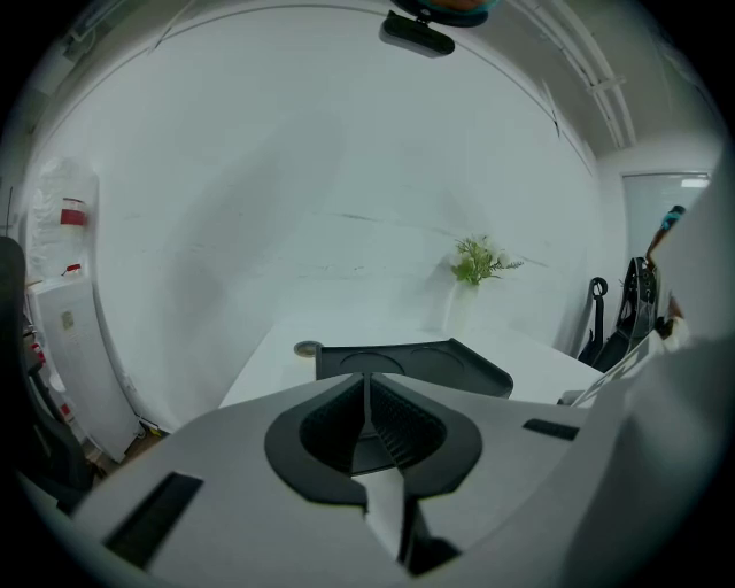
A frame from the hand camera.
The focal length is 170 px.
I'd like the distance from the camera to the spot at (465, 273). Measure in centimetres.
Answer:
39.4 cm
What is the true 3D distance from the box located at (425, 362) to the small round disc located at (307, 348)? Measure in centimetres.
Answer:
25.0 cm
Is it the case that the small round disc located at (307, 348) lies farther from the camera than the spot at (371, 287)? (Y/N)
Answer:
N
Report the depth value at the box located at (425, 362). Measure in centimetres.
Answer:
23.2 cm
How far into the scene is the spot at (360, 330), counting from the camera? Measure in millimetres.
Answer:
479 mm
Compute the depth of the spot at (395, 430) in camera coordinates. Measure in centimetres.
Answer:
8.0 cm
